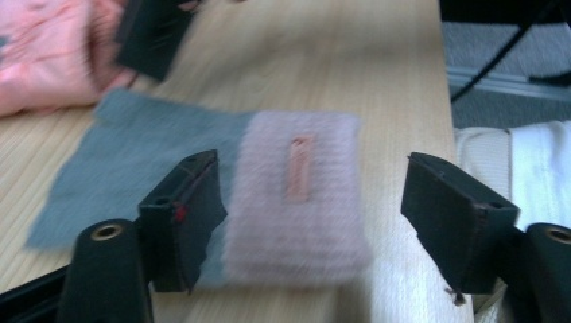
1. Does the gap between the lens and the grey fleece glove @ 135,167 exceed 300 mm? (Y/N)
N
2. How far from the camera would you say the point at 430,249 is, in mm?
86
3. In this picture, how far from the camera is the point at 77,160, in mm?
159
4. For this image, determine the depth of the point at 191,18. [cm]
12.7
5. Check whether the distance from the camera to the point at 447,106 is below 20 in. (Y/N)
Y
